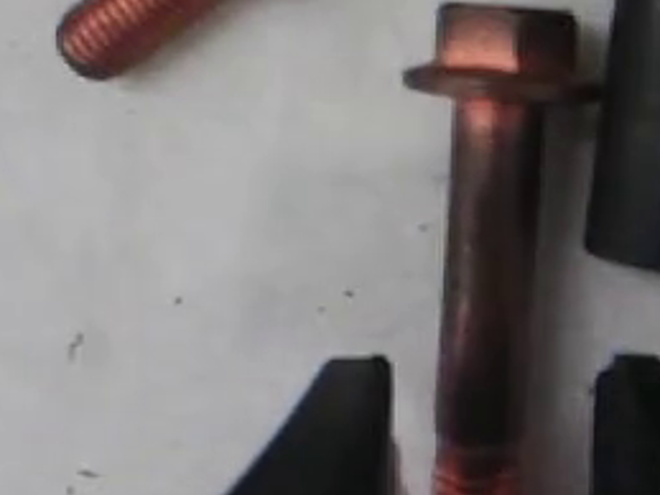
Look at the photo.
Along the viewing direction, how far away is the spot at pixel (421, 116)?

13.5 cm

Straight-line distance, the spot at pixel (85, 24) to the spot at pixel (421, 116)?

3.9 cm

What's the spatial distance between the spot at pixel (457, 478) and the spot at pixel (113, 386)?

4.5 cm

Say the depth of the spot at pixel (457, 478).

12.7 cm

